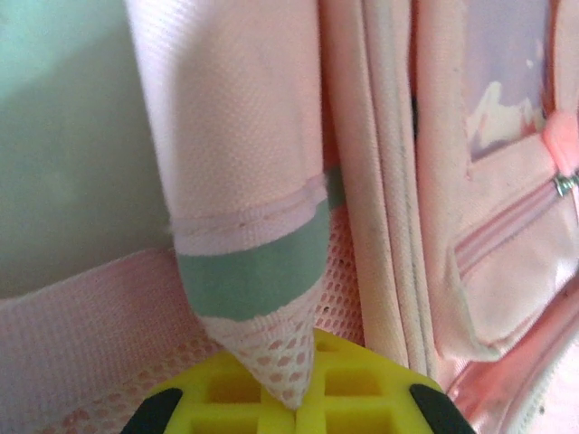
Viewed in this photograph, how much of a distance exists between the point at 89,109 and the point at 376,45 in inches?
2.64

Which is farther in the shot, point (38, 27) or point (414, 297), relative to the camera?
point (414, 297)

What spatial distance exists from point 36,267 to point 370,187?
0.080m

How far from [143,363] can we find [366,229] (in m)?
0.063

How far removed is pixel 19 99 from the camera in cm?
7.4

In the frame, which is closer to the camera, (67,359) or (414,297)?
(67,359)

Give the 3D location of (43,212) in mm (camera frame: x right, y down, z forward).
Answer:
(-55, 0, 79)

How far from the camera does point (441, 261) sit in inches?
4.31

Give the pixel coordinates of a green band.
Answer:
(253, 271)

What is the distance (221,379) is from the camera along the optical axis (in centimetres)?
6.9

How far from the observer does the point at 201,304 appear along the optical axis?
61mm

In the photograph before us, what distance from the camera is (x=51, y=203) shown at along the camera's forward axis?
0.079 m

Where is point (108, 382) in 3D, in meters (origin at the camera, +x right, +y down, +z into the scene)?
(-0.041, 0.038, 0.079)

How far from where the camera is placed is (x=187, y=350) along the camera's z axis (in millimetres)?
87

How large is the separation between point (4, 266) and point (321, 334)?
0.239 feet

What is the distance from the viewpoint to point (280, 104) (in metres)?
0.061

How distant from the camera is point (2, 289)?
0.250 ft
